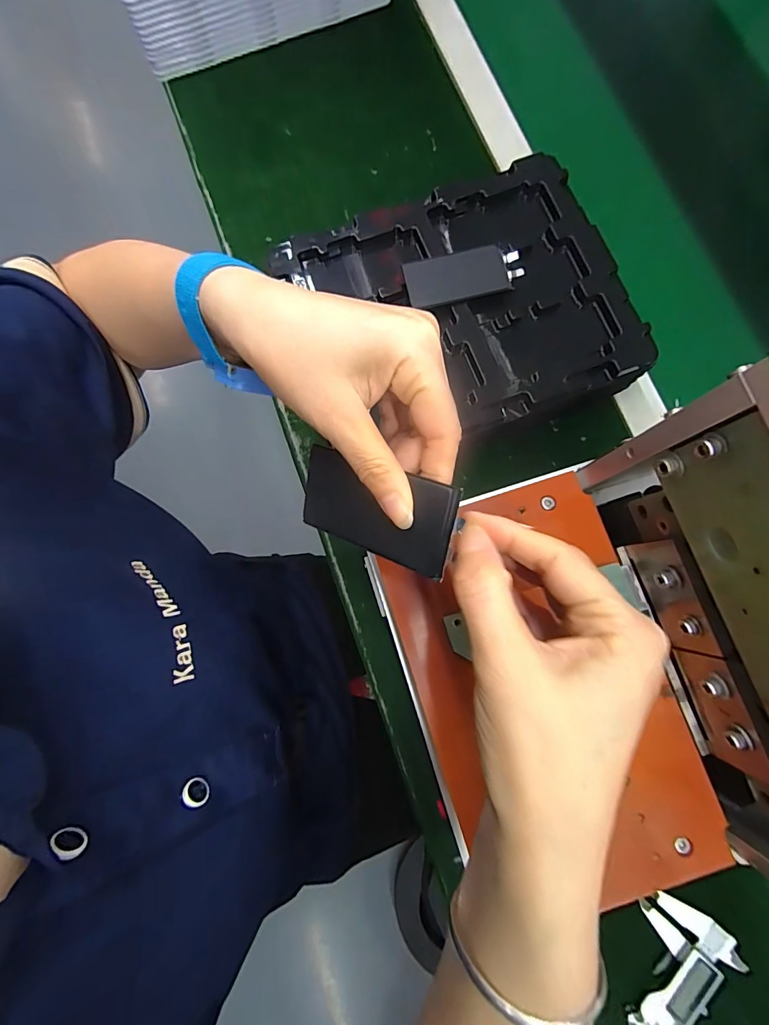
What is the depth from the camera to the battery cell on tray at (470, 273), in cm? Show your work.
Opposite edges: (407, 296), (524, 269)
True size across the view ≈ 10.1 cm
Size in the image = √((524 − 407)² + (296 − 269)²) = 120 px
Focal length ≈ 410 px
Distance from the camera = focal length × true size / size in the image = 410 × 10.1 / 120 = 34.5 cm
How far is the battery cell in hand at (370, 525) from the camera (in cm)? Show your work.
Opposite edges: (304, 489), (452, 535)
True size across the view ≈ 7.6 cm
Size in the image = √((452 − 304)² + (535 − 489)²) = 155 px
Distance from the camera = focal length × true size / size in the image = 410 × 7.6 / 155 = 20.1 cm
